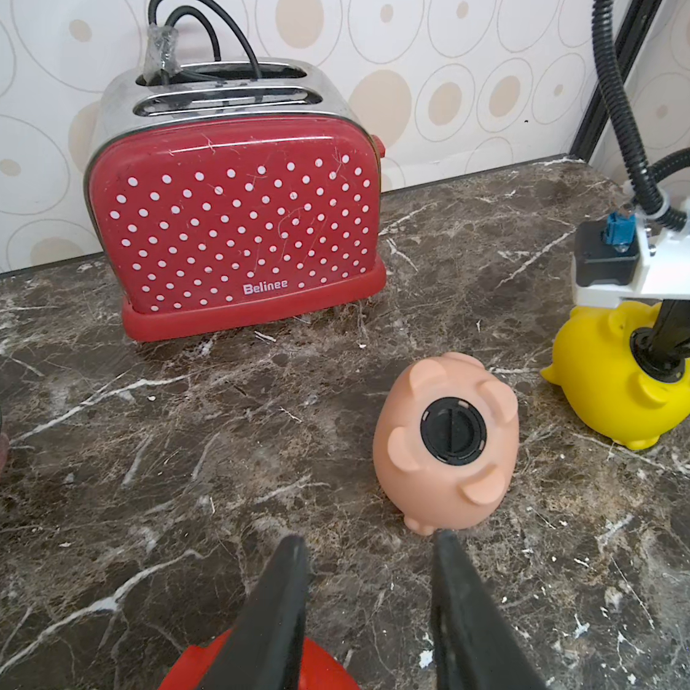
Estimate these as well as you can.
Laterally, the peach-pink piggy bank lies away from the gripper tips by 5.5 cm right.
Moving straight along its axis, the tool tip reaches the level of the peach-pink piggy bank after 15.6 cm.
